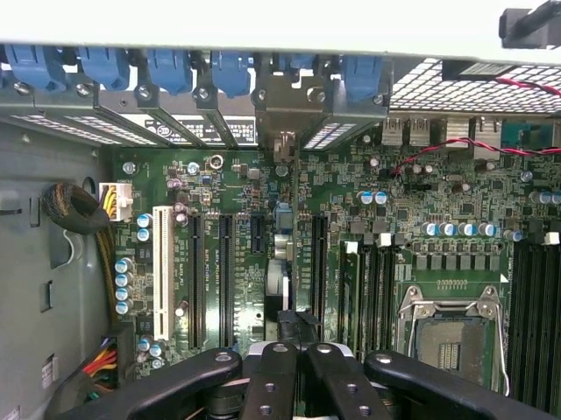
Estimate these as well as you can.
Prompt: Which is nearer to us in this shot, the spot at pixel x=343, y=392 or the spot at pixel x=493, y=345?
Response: The spot at pixel x=343, y=392

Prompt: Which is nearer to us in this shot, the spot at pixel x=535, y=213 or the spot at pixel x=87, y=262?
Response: The spot at pixel x=87, y=262

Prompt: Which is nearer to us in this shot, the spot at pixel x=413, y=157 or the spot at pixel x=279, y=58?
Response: The spot at pixel x=279, y=58

